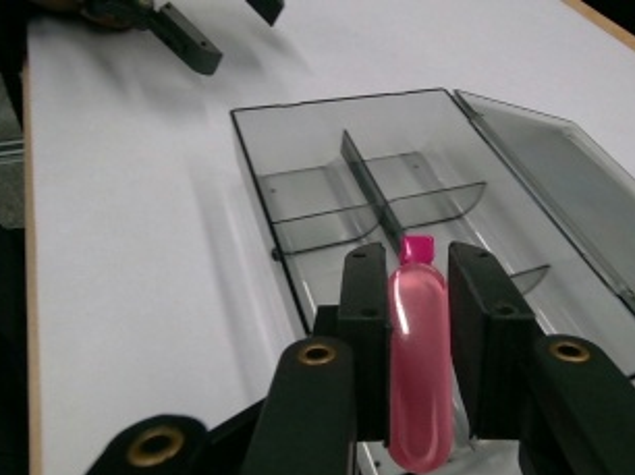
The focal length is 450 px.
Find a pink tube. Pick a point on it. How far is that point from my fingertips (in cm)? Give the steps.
Where the fingertips would meet: at (414, 274), depth ≈ 11.2 cm
Pink tube: at (420, 403), depth ≈ 8.1 cm
Forward = object depth − fingertip depth = 8.1 − 11.2 = -3.1 cm
Right of the fingertips ≈ -0.1 cm
Down from the fingertips ≈ 2.1 cm
Straight-line distance = √(forward² + right² + down²) = √((-3.1)² + (-0.1)² + 2.1²) = 3.7 cm
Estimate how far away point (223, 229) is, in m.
0.230
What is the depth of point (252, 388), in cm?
18.1
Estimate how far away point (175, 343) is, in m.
0.188
